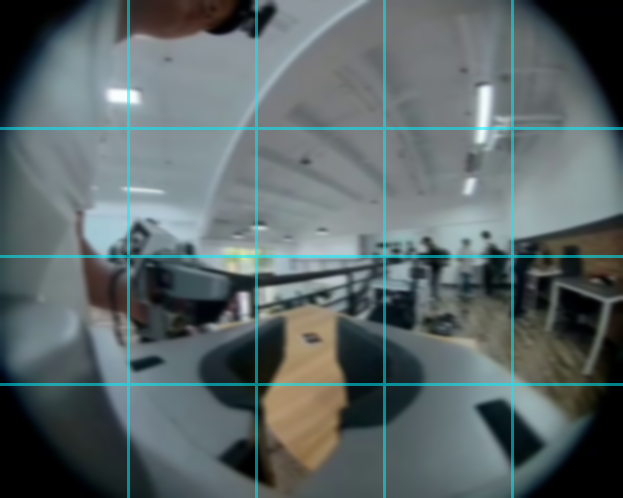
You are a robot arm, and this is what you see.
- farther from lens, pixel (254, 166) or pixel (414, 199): pixel (414, 199)
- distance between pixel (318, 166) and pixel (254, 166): 1.7 meters
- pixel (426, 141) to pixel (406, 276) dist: 2.8 meters
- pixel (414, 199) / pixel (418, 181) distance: 1.6 meters
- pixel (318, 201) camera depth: 6.2 meters
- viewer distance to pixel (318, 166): 3.7 meters
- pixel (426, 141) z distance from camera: 2.2 meters
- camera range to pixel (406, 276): 2.1 meters
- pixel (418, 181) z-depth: 3.7 meters
